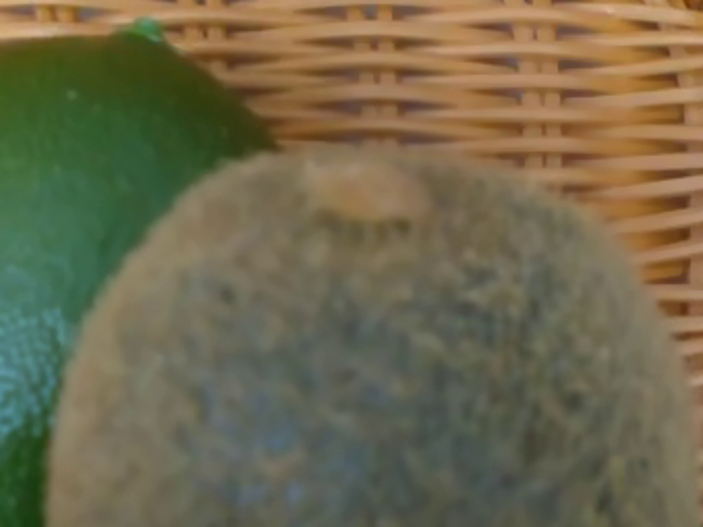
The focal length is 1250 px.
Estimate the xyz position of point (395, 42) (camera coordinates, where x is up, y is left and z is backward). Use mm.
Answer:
(38, -8, -217)

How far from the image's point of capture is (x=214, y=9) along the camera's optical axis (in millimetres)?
215

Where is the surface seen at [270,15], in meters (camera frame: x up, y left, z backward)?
(0.043, 0.014, -0.216)

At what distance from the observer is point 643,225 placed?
0.215 m

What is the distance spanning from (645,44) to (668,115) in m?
0.013

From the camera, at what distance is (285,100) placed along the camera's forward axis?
0.705 feet

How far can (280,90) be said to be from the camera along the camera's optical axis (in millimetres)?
215

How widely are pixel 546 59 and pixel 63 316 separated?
4.40 inches

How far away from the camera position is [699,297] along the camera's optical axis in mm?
213

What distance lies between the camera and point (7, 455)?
0.134 metres

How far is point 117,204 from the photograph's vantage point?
14.2 cm

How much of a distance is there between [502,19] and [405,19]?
1.7 centimetres

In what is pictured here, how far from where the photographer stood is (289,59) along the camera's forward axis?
216 mm

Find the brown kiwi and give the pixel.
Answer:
[368,461]
